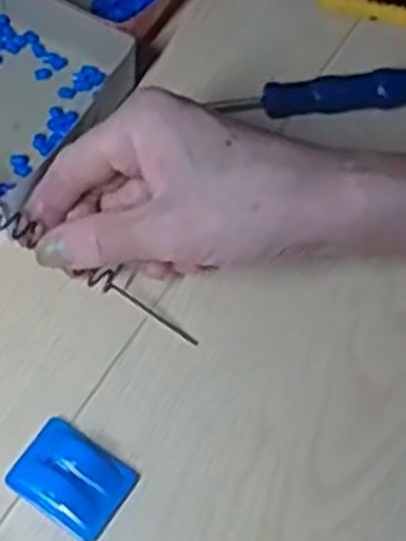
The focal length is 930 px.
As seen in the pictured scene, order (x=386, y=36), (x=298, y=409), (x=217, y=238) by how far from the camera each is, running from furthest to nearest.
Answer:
(x=386, y=36), (x=298, y=409), (x=217, y=238)

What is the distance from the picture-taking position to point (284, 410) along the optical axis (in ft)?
1.342

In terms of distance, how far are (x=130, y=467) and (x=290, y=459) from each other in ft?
0.224

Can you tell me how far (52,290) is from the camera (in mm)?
411

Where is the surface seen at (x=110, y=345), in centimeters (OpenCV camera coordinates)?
(-4.1, 3.3, 40.8)

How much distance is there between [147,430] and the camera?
398mm

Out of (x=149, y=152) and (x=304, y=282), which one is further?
(x=304, y=282)

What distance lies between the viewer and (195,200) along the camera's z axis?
361 mm

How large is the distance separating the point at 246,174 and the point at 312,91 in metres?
0.126

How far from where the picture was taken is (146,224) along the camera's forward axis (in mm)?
368

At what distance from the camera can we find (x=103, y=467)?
380 millimetres

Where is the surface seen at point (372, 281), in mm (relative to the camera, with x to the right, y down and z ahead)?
(78, 5, 437)

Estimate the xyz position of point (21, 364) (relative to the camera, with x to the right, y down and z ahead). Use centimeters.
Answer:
(-7.9, 4.1, 40.3)

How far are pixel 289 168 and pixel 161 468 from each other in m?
0.137

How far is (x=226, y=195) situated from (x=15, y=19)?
200 millimetres

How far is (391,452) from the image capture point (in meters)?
0.405

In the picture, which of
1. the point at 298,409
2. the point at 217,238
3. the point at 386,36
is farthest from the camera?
the point at 386,36

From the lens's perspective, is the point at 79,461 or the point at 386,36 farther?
the point at 386,36

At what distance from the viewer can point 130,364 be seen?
408mm

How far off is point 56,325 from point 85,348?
0.017m

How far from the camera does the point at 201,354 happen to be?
41.5 centimetres

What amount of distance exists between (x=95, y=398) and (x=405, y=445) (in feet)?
0.440

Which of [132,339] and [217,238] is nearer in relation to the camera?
[217,238]
